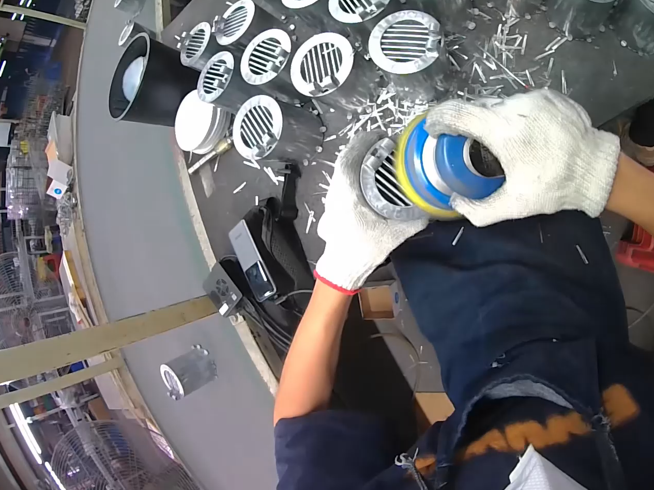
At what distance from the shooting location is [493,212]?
22.6 centimetres

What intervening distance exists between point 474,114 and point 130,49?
0.698 metres

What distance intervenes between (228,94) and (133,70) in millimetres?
348

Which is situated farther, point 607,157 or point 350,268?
point 350,268

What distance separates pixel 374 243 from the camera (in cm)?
34.5

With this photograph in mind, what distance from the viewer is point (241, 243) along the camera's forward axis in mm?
513

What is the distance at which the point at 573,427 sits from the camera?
18.2 centimetres

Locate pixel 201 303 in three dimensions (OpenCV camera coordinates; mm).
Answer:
(-235, 111, 550)

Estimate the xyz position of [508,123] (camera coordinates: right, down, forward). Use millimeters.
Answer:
(126, -85, 185)

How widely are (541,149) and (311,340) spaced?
0.319m

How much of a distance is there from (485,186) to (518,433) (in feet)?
0.763

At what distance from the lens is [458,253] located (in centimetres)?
52.4

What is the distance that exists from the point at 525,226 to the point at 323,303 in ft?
1.178

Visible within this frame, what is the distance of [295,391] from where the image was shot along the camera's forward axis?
372mm

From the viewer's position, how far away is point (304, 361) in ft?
1.231

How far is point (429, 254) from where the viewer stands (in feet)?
1.850

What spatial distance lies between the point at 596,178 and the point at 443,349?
1.383 ft

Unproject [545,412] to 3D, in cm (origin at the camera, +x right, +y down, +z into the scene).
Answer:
(19.9, 17.3, 22.3)

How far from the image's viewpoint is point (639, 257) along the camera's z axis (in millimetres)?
693
